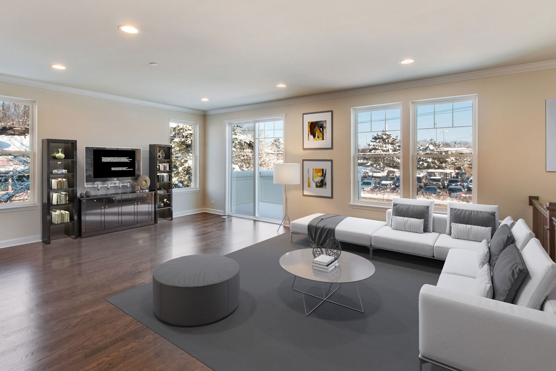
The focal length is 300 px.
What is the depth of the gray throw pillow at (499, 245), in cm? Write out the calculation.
Edges: (506, 224), (491, 269)
True size ≈ 41.5 cm
Size in the image = √((506 − 491)² + (269 − 224)²) = 47 px
Depth = focal length × true size ÷ size in the image = 300 × 41.5 ÷ 47 = 264.9 cm
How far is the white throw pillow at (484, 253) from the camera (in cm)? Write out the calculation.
Edges: (483, 240), (483, 266)
True size ≈ 24.1 cm
Size in the image = 266 − 240 = 26 px
Depth = focal length × true size ÷ size in the image = 300 × 24.1 ÷ 26 = 278.1 cm
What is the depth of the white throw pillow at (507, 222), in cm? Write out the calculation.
Edges: (501, 220), (514, 224)
True size ≈ 15.3 cm
Size in the image = √((514 − 501)² + (224 − 220)²) = 14 px
Depth = focal length × true size ÷ size in the image = 300 × 15.3 ÷ 14 = 327.9 cm
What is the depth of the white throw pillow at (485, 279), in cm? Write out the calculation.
Edges: (485, 264), (485, 297)
True size ≈ 23.9 cm
Size in the image = 297 − 264 = 33 px
Depth = focal length × true size ÷ size in the image = 300 × 23.9 ÷ 33 = 217.3 cm
